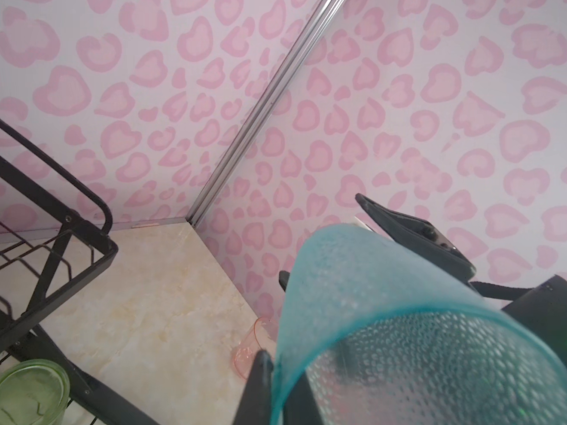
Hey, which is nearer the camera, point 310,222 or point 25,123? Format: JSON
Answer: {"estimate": "point 25,123"}
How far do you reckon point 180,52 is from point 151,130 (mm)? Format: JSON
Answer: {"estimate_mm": 150}
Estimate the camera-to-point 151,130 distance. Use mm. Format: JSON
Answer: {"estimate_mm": 551}
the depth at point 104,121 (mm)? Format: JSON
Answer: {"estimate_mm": 472}
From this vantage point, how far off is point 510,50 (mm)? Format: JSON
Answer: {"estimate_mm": 508}
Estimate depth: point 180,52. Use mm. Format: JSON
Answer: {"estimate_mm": 486}
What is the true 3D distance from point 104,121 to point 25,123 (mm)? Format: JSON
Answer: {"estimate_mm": 104}
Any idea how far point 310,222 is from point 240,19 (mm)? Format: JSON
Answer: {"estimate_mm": 426}
